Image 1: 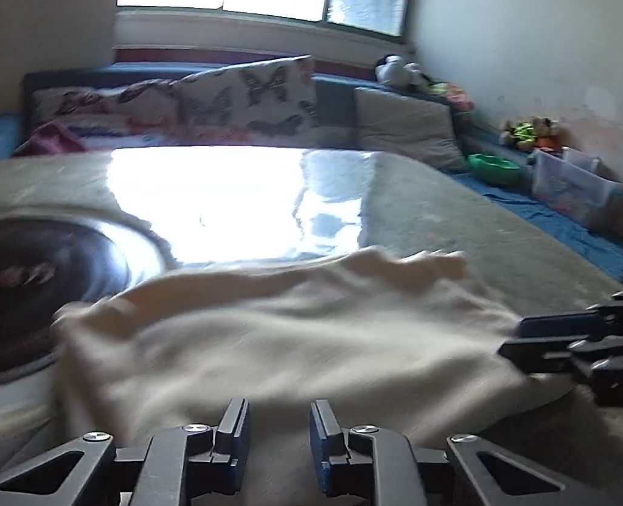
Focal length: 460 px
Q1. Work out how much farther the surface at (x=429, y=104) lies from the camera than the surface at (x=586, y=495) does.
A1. 223.3 cm

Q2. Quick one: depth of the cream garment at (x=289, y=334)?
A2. 21.8 cm

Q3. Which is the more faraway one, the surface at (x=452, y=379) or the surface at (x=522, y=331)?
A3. the surface at (x=522, y=331)

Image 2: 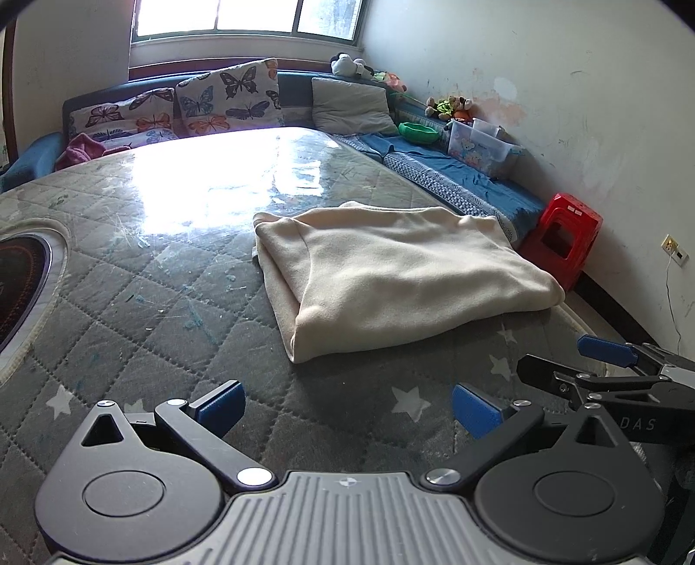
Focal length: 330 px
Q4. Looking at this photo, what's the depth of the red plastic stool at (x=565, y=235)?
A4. 142.6 cm

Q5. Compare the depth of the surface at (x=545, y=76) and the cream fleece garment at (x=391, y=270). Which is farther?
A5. the surface at (x=545, y=76)

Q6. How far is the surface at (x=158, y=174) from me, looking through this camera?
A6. 36.5 cm

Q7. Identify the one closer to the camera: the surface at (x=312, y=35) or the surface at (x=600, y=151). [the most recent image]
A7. the surface at (x=600, y=151)

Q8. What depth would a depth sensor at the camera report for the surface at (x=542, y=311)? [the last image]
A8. 30.4 cm

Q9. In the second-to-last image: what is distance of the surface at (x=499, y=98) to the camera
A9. 244.3 cm

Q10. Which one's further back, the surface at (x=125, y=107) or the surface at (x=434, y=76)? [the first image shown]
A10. the surface at (x=434, y=76)

